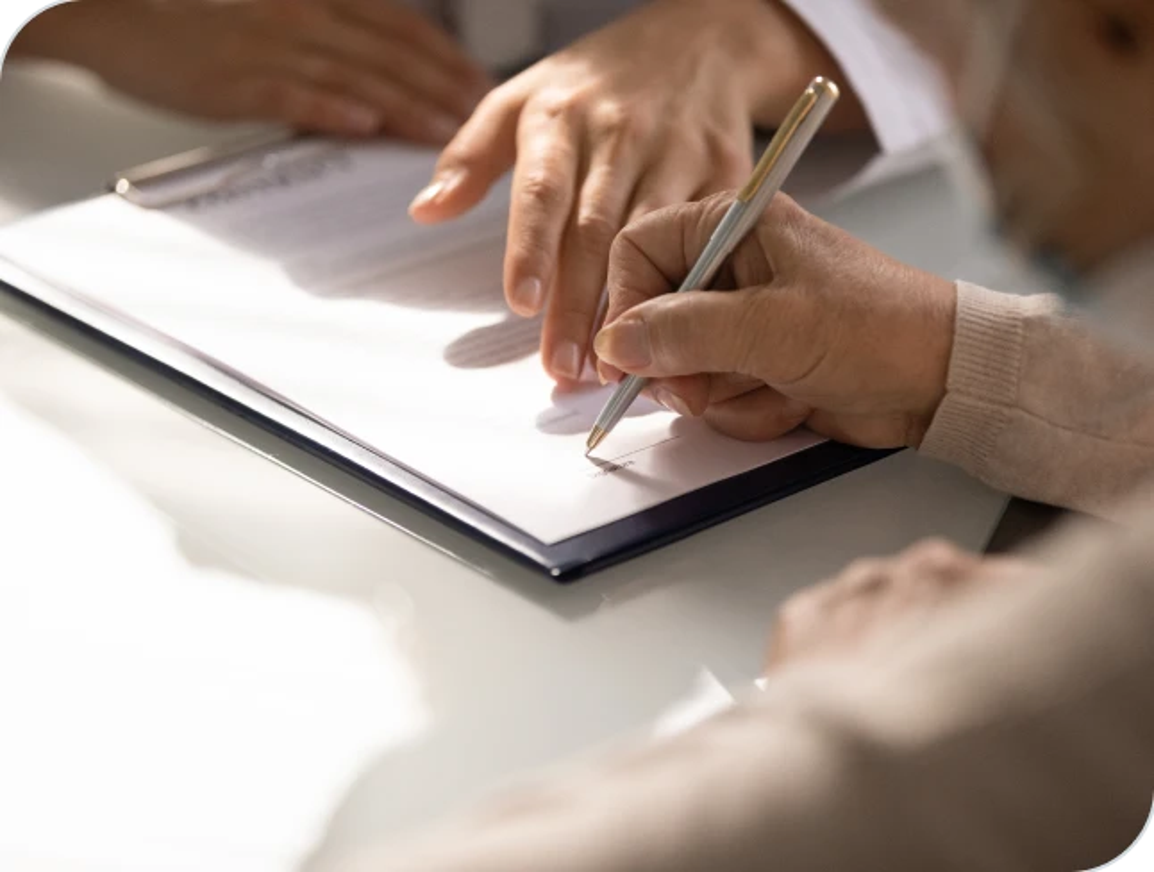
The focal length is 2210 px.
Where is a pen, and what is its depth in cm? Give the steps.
Location: (736, 224)
Edges: (586, 452), (829, 81)
Span in the image = √((829 - 586)² + (452 - 81)²) = 443 px
True span ≈ 14.0 cm
Distance = focal length · true span / span in the image = 2210 · 14.0 / 443 = 69.8 cm
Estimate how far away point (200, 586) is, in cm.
65.5
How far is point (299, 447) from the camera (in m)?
0.72
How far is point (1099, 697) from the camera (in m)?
0.45
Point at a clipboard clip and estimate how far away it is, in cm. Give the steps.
Location: (209, 168)
Edges: (113, 192), (329, 143)
Span in the image = √((329 - 113)² + (192 - 143)²) = 221 px
True span ≈ 9.0 cm
Distance = focal length · true span / span in the image = 2210 · 9.0 / 221 = 90.0 cm
